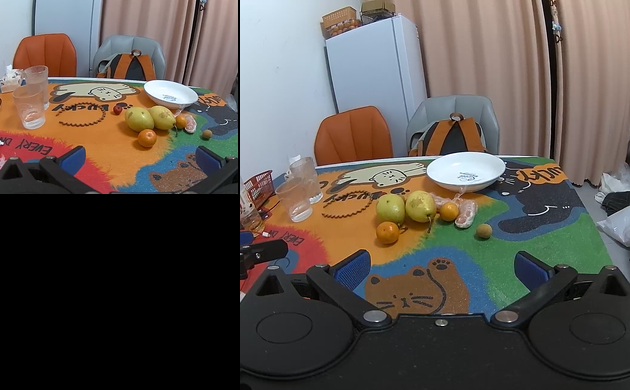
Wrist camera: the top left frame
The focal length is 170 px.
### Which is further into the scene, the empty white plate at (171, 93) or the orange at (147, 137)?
the empty white plate

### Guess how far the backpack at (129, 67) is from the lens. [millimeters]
approximately 993 mm

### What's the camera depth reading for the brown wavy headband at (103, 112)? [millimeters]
approximately 499 mm

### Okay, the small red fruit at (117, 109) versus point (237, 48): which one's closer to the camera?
the small red fruit at (117, 109)

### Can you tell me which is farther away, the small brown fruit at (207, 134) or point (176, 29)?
point (176, 29)

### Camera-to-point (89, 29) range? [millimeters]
approximately 1205 mm

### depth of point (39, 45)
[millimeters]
approximately 1100 mm

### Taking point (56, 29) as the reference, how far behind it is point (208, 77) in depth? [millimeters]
approximately 703 mm

